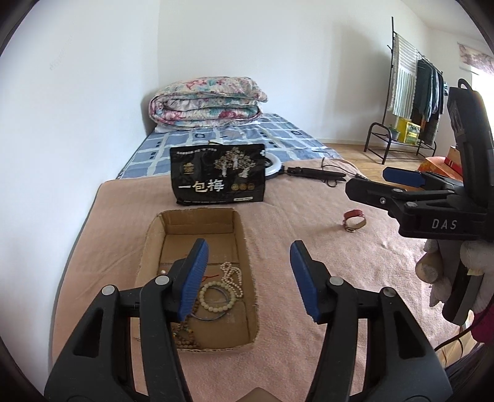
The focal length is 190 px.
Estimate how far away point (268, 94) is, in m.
1.548
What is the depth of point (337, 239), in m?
0.392
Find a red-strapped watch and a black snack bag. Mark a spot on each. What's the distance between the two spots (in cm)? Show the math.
Red-strapped watch: at (350, 226), depth ≈ 41.9 cm
Black snack bag: at (211, 173), depth ≈ 45.8 cm
Difference in the image plane ≈ 36.7 cm
Depth difference = 45.8 - 41.9 = 3.9 cm
Distance = √(difference in the image plane² + depth difference²) = √(36.7² + 3.9²) = 36.9 cm
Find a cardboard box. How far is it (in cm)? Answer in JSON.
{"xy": [172, 235], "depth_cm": 38.3}
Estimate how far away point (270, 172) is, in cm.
58.3
